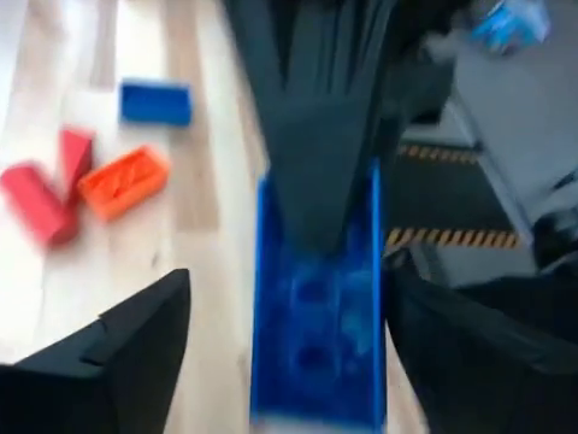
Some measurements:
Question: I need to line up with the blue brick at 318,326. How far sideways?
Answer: 6 millimetres to the right.

